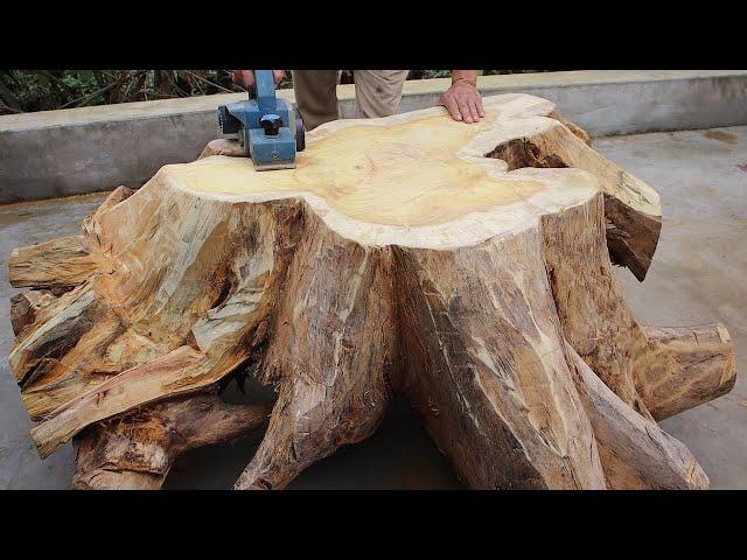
viewer distance to the blue power tool (feet): 6
depth at the brown trousers (feet): 8
point (x=544, y=460) depth (feet): 5
